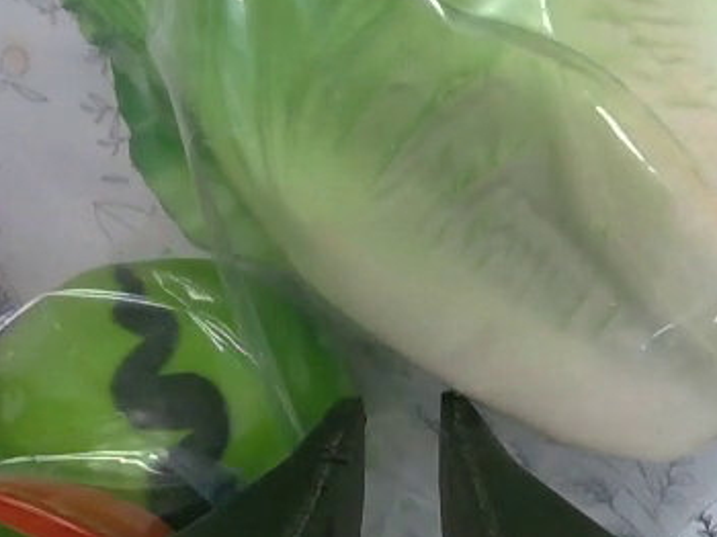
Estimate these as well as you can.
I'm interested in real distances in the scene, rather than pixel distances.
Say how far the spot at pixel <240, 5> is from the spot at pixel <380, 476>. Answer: 5.4 in
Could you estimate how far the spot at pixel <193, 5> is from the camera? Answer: 4.6 in
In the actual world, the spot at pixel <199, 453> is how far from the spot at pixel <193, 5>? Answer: 2.9 in
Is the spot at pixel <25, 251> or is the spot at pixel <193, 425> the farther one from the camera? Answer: the spot at pixel <25, 251>
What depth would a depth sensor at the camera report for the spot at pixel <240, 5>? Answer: 4.4 in
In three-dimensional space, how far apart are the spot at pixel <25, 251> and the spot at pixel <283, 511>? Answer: 6.7 in
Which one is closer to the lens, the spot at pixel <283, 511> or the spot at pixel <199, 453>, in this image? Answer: the spot at pixel <283, 511>
